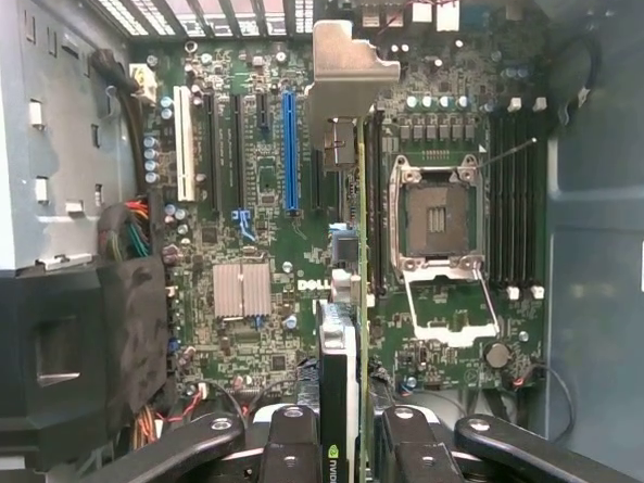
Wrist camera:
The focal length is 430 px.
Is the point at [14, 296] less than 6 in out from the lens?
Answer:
No
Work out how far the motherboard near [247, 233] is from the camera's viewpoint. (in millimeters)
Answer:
330 mm
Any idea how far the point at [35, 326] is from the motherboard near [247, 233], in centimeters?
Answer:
15.8 cm
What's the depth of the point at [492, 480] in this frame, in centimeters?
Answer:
9.3 cm
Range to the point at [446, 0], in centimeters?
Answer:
30.9 cm
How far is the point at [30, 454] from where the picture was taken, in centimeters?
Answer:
20.8 cm
